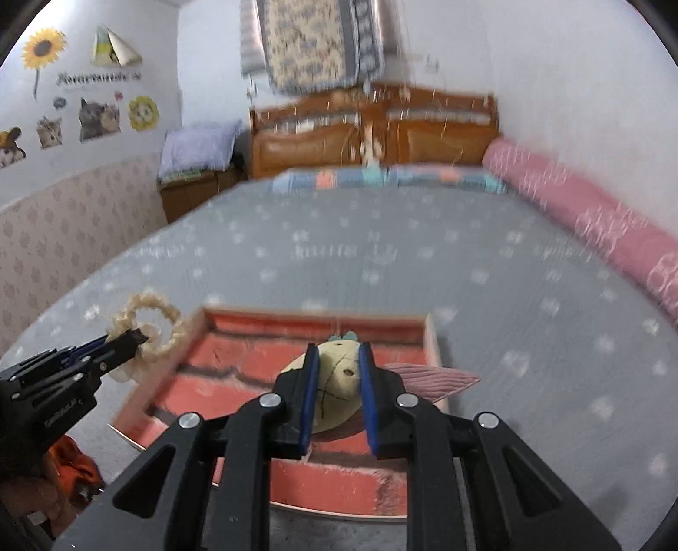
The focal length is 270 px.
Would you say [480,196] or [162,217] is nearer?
[480,196]

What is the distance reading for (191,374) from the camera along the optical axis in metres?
0.292

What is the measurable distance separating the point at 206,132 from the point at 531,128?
213.3cm

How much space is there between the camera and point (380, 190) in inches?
46.70

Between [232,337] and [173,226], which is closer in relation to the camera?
[232,337]

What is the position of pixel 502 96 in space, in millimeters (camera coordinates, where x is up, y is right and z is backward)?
(1233, 1122, -1269)

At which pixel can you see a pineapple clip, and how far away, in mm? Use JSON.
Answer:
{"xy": [336, 385], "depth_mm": 112}

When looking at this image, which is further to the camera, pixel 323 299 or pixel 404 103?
pixel 404 103

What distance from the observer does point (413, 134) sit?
1.533 meters

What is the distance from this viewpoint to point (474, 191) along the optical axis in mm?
1162

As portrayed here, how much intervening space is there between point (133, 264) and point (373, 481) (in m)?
0.850

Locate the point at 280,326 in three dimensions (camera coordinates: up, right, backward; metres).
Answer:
(-0.071, -0.081, -0.363)

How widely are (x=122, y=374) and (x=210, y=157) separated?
1809 mm

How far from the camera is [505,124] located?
1.351 metres

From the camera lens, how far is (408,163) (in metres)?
1.578

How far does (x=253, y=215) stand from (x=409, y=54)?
1602 millimetres

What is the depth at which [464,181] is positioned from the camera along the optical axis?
1.231m

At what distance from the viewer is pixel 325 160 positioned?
1639mm
